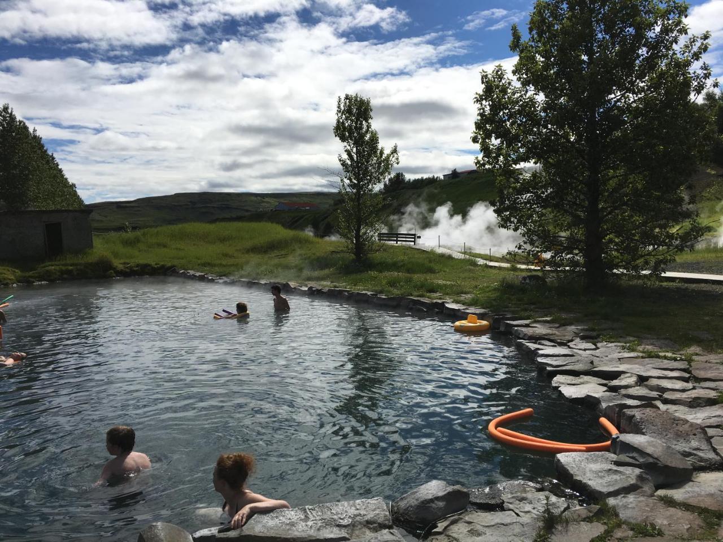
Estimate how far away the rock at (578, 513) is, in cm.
408.2
